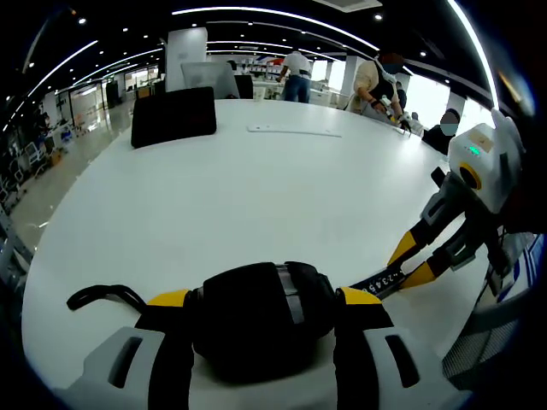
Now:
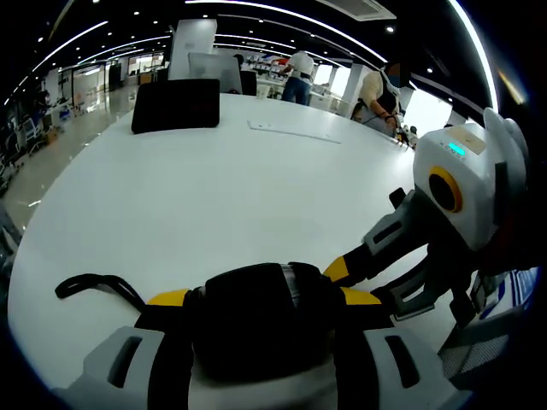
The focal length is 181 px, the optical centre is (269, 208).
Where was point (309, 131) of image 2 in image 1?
[309, 128]
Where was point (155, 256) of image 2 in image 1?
[161, 264]
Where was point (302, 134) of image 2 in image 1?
[302, 131]
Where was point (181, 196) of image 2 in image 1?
[183, 204]
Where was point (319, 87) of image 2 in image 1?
[316, 83]
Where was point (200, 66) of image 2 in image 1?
[195, 75]
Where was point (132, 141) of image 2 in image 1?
[133, 155]
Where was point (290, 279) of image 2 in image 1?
[284, 278]
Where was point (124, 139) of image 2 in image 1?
[125, 154]
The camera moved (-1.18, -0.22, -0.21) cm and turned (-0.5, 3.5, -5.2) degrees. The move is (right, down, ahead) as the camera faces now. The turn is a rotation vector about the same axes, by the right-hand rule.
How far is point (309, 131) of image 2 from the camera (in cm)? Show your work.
Same point in image 1: (309, 128)
Lens distortion: too large to triangulate
Estimated depth ≈ 54.1 cm
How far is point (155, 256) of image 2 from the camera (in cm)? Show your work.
Same point in image 1: (161, 264)
Lens distortion: too large to triangulate
Estimated depth ≈ 14.8 cm
